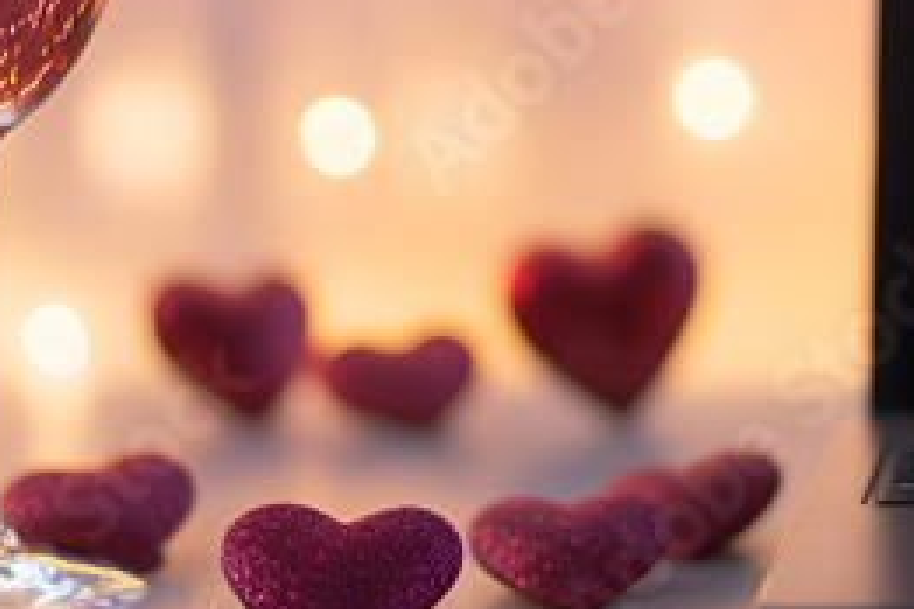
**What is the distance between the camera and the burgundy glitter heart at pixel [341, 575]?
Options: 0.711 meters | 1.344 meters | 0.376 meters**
0.711 meters

